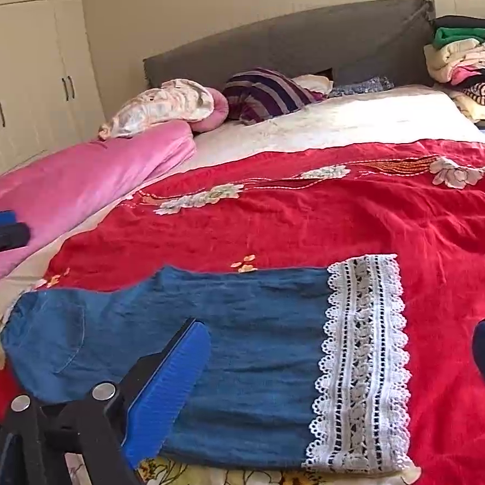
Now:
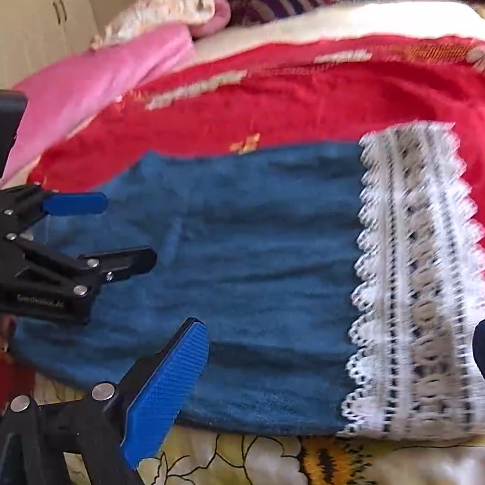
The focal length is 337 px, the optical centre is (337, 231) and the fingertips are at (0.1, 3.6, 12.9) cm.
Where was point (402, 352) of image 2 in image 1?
[343, 417]
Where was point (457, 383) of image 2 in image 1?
[372, 434]
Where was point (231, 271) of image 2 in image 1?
[234, 364]
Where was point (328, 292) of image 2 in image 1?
[300, 381]
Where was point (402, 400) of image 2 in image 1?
[343, 447]
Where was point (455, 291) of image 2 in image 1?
[379, 379]
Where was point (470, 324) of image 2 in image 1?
[384, 398]
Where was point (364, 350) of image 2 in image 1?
[320, 417]
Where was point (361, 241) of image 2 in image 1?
[324, 346]
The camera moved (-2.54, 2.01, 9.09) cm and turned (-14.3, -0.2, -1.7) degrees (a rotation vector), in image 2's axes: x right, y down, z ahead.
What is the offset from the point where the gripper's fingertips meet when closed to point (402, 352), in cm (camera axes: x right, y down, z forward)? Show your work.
Match in image 1: (343, 417)
Lens distortion: significant, but it mostly cancels in the depth
Without the rotation = (343, 417) rotated by (14.3, 0.2, 1.7) degrees = (340, 319)
Disparity in x = 340 - 402 = -62 px
Pixels from centre = 340 - 337 = 3 px
Depth = (focal length · move right - pixels from centre · move ahead) / disparity = (337 · (-2.54) - 3 · 9.09) / (-62) = (-855.98 - 27.27) / (-62) = -883.25 / (-62) = 14.2 cm
Right of the camera ≈ 2.9 cm
Down from the camera ≈ 5.4 cm
Offset = (right, down, depth) - fingertips = (2.9, 5.4, 14.2) - (0.1, 3.6, 12.9) = (2.8, 1.8, 1.3) cm
If I closed now, would that point be between the fingertips? no
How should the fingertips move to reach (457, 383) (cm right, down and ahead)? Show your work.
Match in image 1: (372, 434)
Lens distortion: too large to triangulate
Depth by eye ≈ 11.6 cm
Right of the camera ≈ 4.7 cm
Down from the camera ≈ 5.9 cm
Offset = (right, down, depth) - fingertips = (4.7, 5.9, 11.6) - (0.1, 3.6, 12.9) = (4.6, 2.3, -1.3) cm
If I closed now, would that point be between the fingertips? no
